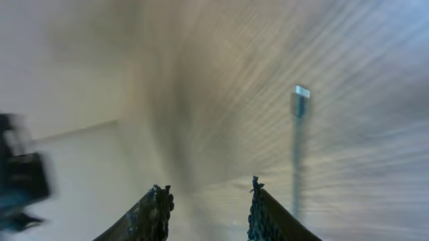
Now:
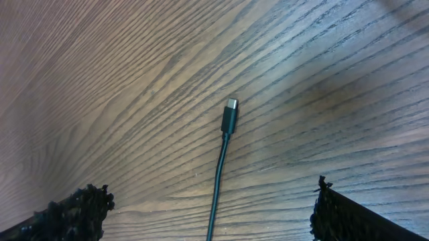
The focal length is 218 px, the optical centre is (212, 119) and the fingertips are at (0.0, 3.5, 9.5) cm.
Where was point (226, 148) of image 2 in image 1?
[299, 129]
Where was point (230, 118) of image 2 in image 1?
[297, 104]
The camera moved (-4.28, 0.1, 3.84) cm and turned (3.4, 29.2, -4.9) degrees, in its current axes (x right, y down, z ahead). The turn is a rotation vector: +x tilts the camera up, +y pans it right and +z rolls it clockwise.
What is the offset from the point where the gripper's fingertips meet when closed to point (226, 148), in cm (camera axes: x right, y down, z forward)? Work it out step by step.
Same point in image 1: (299, 129)
Lens distortion: small
With the camera's turn undone = (299, 129) rotated by (-3.4, -29.2, 4.9) degrees = (182, 144)
Disparity in x = 182 - 226 = -44 px
Pixels from centre = 182 - 212 = -30 px
Depth = (focal length · move right - pixels from centre · move ahead) / disparity = (218 · (-4.28) - (-30) · 3.84) / (-44) = (-933.04 - (-115.2)) / (-44) = -817.84 / (-44) = 18.6 cm
Right of the camera = (x - centre x) · depth / focal length = (226 - 212) · 18.6 / 218 = 1.2 cm
Down from the camera = (y - centre y) · depth / focal length = (148 - 119) · 18.6 / 218 = 2.5 cm
Offset = (right, down, depth) - fingertips = (1.2, 2.5, 18.6) - (0.0, 3.5, 9.5) = (1.2, -1.0, 9.1) cm
If I closed now, would that point be between the fingertips? no
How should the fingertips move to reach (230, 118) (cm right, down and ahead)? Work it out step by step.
Same point in image 1: (297, 104)
Lens distortion: small
With the camera's turn undone = (297, 104) rotated by (-3.4, -29.2, 4.9) degrees = (182, 120)
Disparity in x = 182 - 230 = -48 px
Pixels from centre = 182 - 212 = -30 px
Depth = (focal length · move right - pixels from centre · move ahead) / disparity = (218 · (-4.28) - (-30) · 3.84) / (-48) = (-933.04 - (-115.2)) / (-48) = -817.84 / (-48) = 17.0 cm
Right of the camera = (x - centre x) · depth / focal length = (230 - 212) · 17.0 / 218 = 1.4 cm
Down from the camera = (y - centre y) · depth / focal length = (118 - 119) · 17.0 / 218 = -0.1 cm
Offset = (right, down, depth) - fingertips = (1.4, -0.1, 17.0) - (0.0, 3.5, 9.5) = (1.4, -3.6, 7.5) cm
If I closed now, would that point be between the fingertips? no
